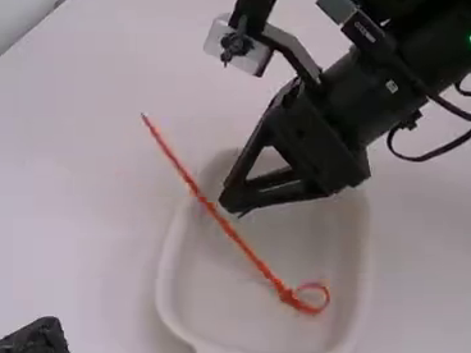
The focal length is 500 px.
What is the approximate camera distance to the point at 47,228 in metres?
0.417

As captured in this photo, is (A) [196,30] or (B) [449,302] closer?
(B) [449,302]

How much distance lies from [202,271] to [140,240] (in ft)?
0.196

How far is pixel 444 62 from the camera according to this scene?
0.277 m

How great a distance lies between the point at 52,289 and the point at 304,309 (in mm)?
180

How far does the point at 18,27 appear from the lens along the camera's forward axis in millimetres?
635

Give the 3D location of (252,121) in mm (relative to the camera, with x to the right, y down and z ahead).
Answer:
(20, -60, 542)

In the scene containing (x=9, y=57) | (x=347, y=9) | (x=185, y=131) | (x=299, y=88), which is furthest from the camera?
(x=9, y=57)

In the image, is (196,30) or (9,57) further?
(196,30)

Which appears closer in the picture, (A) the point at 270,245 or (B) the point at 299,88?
(B) the point at 299,88

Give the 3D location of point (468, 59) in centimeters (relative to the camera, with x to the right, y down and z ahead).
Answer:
(13.6, -6.9, 27.4)

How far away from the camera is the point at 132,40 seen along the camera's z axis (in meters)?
0.641

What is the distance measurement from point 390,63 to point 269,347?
207 mm

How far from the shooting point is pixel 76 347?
346 millimetres

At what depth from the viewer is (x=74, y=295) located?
0.375 metres

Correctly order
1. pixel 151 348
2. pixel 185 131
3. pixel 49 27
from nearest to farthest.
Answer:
pixel 151 348, pixel 185 131, pixel 49 27

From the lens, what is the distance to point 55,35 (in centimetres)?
63.1

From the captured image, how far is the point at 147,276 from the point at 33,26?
42.8 cm

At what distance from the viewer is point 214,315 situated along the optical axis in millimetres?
365

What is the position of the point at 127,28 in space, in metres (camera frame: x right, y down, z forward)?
(-0.137, -0.190, 0.661)

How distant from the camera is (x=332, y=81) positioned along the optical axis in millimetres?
308

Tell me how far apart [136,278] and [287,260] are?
0.116 meters

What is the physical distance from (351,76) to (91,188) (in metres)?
0.255
